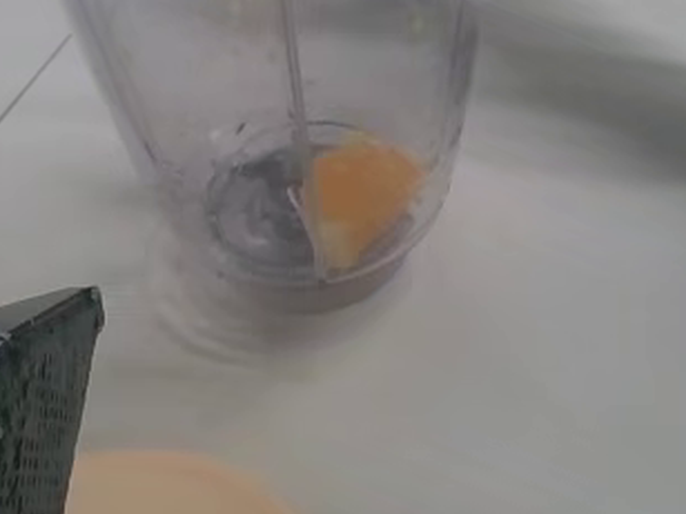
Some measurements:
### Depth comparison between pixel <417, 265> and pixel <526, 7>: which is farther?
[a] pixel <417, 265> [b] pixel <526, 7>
b

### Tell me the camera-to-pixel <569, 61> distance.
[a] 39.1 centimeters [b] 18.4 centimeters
a

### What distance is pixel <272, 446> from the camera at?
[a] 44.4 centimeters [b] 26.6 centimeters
b

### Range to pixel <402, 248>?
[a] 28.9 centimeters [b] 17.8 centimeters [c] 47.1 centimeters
a

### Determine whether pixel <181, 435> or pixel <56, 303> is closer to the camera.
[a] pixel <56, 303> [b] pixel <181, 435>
a

